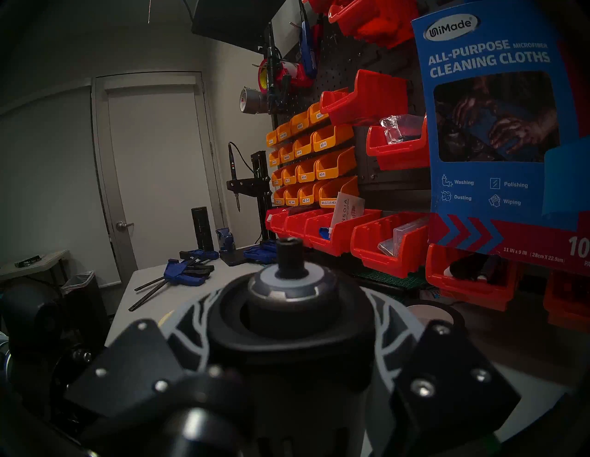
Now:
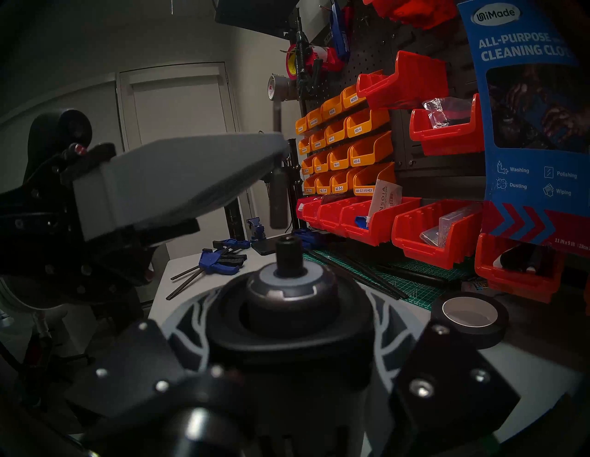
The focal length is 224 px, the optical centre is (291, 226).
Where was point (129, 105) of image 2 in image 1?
[102, 110]
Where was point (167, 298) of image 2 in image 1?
[129, 309]
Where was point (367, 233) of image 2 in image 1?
[329, 244]
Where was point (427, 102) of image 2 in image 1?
[384, 120]
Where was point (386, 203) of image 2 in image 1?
[348, 215]
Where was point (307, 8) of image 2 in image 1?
[283, 24]
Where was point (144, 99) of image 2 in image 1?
[118, 105]
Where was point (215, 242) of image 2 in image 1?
[182, 253]
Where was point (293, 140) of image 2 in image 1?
[263, 152]
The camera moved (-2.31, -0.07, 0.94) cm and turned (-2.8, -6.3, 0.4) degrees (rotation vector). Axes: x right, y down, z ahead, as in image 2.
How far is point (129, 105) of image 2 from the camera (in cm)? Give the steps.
In image 1: (102, 110)
Lens distortion: too large to triangulate
Depth ≈ 189.1 cm
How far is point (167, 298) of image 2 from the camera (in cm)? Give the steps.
In image 1: (129, 309)
Lens distortion: too large to triangulate
Depth ≈ 52.5 cm
